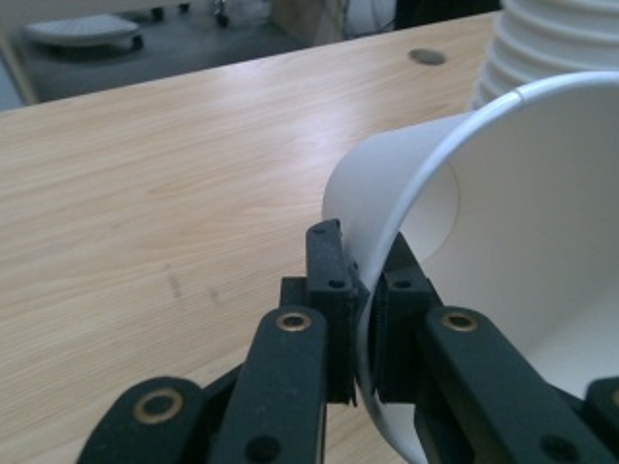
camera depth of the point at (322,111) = 43.8 centimetres
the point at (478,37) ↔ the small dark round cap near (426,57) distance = 11.9 centimetres
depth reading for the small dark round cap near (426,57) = 54.5 centimetres
